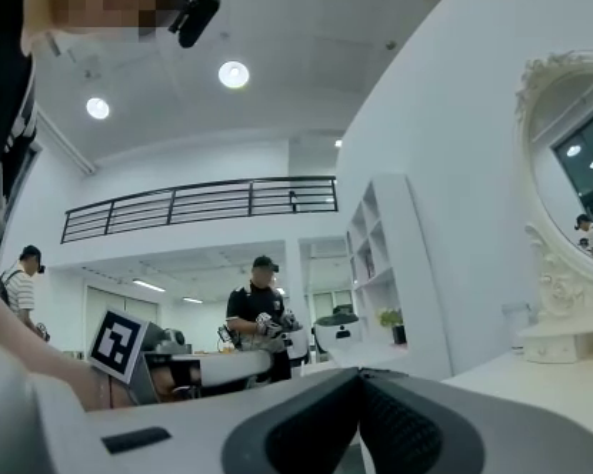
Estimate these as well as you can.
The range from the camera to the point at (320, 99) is 4.58 m.
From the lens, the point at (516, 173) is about 0.46 m away.
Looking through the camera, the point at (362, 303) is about 1.84 m away.
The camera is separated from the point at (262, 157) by 4.81 m.
